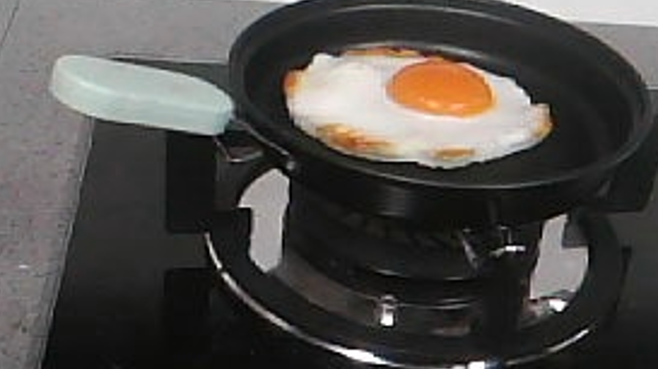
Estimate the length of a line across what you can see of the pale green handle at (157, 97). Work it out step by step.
Real span ≈ 6.2 cm
Edge pixels: (51, 80), (231, 110)
Span in pixels = √((231 − 51)² + (110 − 80)²) = 182 px
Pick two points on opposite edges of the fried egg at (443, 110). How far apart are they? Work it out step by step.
Real span ≈ 10.6 cm
Edge pixels: (286, 93), (549, 122)
Span in pixels = √((549 − 286)² + (122 − 93)²) = 265 px
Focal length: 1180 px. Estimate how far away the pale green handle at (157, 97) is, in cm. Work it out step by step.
Distance = focal length × real span / span in pixels = 1180 × 6.2 / 182 = 40.2 cm
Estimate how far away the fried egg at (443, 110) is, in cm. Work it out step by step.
Distance = focal length × real span / span in pixels = 1180 × 10.6 / 265 = 47.2 cm
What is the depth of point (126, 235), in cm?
50.6
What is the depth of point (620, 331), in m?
0.478
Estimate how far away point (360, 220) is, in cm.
46.3
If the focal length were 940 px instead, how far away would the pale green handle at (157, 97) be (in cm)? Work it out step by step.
Distance = focal length × real span / span in pixels = 940 × 6.2 / 182 = 32.0 cm
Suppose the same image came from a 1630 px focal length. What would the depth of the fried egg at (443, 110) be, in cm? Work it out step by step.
Distance = focal length × real span / span in pixels = 1630 × 10.6 / 265 = 65.2 cm
